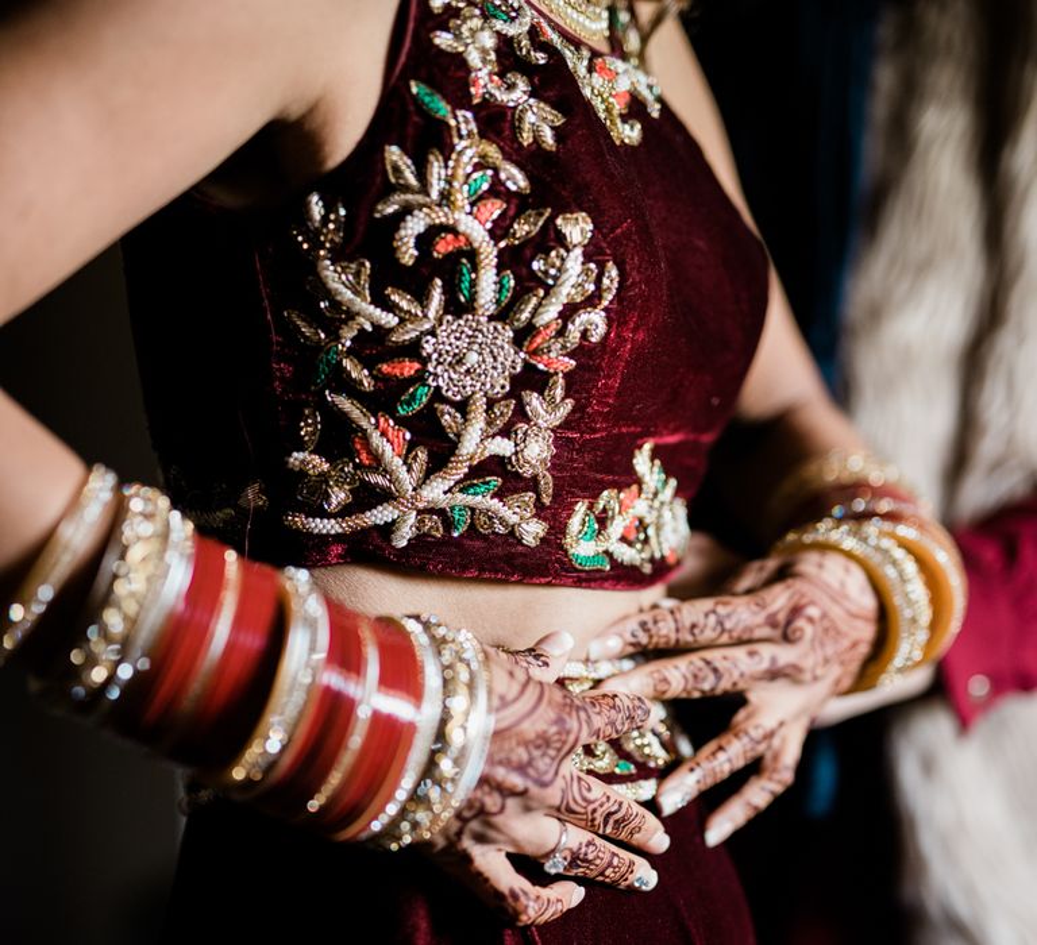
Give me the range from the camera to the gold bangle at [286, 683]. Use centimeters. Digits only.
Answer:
47.0
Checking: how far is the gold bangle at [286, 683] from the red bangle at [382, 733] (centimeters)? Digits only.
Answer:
3.5
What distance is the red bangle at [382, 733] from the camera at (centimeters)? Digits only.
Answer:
48.4
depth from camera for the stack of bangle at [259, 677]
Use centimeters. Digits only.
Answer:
47.6
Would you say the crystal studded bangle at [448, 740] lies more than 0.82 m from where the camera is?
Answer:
No.
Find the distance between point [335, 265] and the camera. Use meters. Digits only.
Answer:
0.522
